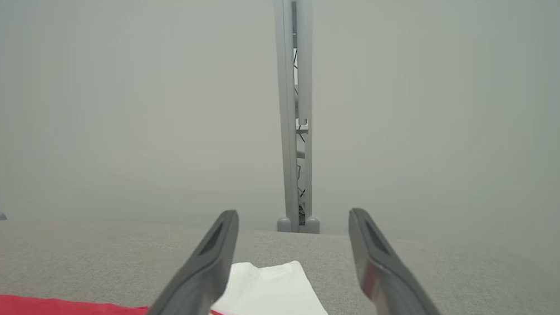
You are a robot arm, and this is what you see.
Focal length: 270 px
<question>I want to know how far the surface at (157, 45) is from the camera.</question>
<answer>64.3 cm</answer>
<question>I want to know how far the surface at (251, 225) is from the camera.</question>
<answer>71.5 cm</answer>
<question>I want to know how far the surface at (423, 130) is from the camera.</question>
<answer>59.5 cm</answer>
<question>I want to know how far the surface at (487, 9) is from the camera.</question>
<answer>52.6 cm</answer>
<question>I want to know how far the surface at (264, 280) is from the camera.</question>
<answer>29.4 cm</answer>
